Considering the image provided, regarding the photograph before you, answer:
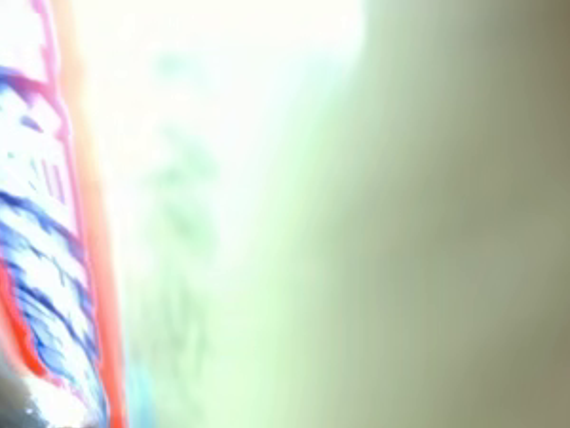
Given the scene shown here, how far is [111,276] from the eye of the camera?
0.349 ft

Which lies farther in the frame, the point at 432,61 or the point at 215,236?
the point at 215,236

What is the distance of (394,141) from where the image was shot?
78mm

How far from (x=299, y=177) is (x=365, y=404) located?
36 mm

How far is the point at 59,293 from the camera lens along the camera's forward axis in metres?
0.110

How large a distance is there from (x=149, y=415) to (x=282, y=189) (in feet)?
0.178

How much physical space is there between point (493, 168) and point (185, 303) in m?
0.053

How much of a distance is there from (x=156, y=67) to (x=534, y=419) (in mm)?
70

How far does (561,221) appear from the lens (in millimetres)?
73

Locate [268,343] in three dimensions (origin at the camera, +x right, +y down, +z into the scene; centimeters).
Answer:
(-0.3, 2.0, 9.7)

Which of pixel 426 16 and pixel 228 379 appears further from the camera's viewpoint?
pixel 228 379

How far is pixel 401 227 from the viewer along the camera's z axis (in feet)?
0.265

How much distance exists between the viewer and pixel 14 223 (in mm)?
110

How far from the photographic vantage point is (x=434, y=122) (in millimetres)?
75

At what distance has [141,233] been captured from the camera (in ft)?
0.333

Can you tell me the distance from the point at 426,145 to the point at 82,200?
0.193 ft

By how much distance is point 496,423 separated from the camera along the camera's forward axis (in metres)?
0.085

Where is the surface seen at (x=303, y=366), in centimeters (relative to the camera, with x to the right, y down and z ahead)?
(0.3, 2.3, 9.5)

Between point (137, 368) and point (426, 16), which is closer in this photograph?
point (426, 16)

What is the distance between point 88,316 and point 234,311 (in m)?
0.031

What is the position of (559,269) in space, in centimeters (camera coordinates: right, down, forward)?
(3.1, 0.6, 7.5)
